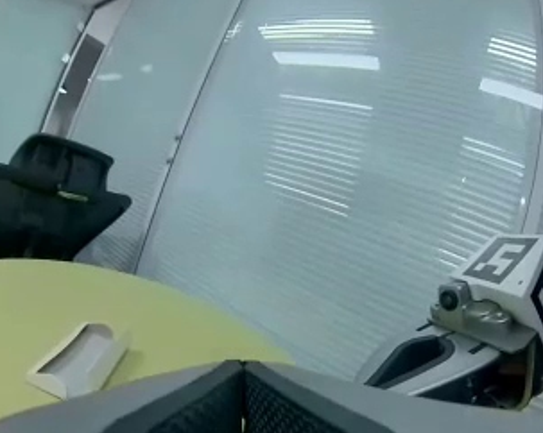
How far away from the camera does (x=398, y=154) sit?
65.7cm

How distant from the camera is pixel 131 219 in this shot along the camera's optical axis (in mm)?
1026

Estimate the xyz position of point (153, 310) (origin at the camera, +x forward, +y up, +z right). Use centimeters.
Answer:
(55.7, -21.6, -26.7)

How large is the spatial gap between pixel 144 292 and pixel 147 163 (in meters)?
0.621

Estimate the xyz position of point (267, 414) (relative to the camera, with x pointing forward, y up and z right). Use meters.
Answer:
(0.083, -0.070, 0.000)

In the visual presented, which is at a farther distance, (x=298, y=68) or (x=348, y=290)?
(x=298, y=68)

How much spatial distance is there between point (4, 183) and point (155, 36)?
45.32 inches

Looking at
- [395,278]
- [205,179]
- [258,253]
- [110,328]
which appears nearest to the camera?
[110,328]

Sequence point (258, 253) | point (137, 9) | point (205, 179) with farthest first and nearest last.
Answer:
point (137, 9), point (205, 179), point (258, 253)

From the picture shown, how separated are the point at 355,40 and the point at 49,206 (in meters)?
1.063

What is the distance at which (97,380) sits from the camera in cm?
26.1

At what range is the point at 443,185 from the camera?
0.601 m

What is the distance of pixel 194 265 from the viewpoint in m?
0.852

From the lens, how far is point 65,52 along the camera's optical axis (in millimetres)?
1855

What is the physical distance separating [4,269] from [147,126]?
2.824ft

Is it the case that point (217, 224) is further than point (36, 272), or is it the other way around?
point (217, 224)

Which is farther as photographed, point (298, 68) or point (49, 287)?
point (298, 68)

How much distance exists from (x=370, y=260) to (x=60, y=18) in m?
3.052

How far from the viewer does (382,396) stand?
0.073 m

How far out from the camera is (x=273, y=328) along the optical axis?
707 mm

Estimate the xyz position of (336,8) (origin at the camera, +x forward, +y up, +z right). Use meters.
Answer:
(0.804, 0.712, 0.237)

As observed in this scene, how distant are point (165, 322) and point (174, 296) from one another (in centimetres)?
16.2

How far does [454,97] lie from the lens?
61.6 cm
